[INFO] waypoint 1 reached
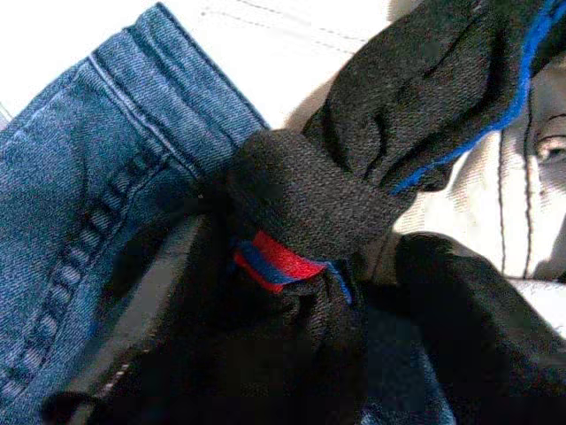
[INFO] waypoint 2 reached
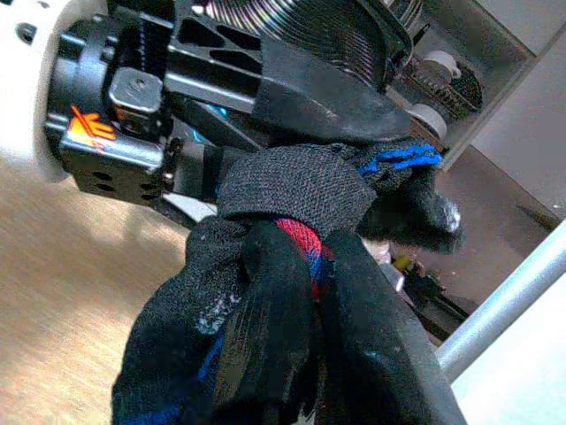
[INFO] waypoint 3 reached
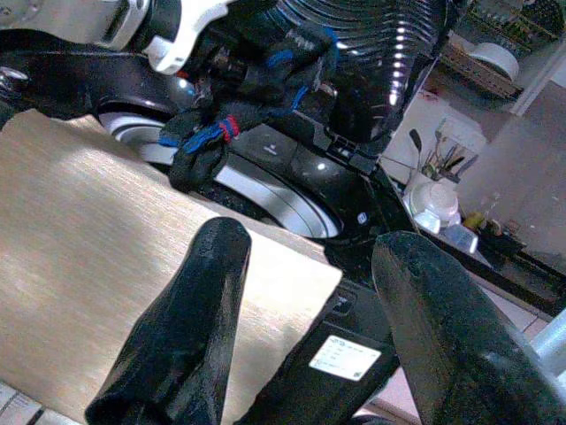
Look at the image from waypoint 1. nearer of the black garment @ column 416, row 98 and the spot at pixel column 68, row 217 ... black garment @ column 416, row 98
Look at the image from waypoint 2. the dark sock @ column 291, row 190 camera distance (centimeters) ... 9.7
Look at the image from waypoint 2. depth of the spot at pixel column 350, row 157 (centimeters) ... 11.2
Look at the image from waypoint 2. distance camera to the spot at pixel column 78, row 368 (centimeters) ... 29.8
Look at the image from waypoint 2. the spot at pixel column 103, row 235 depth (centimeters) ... 28.5
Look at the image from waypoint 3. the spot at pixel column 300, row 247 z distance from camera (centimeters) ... 34.1
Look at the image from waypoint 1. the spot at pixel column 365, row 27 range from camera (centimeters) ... 10.0
